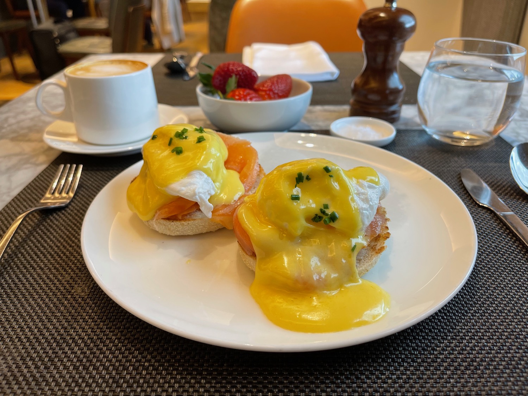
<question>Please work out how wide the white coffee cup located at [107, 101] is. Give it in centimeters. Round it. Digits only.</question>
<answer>8</answer>
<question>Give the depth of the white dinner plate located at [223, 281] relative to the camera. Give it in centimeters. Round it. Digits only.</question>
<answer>31</answer>
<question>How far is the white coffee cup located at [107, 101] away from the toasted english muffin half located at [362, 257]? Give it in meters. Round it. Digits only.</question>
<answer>0.28</answer>
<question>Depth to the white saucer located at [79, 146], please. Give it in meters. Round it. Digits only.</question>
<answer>0.45</answer>
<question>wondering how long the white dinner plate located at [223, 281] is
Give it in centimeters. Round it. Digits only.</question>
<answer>27</answer>
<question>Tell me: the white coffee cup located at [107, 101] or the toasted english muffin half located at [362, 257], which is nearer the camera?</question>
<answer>toasted english muffin half</answer>
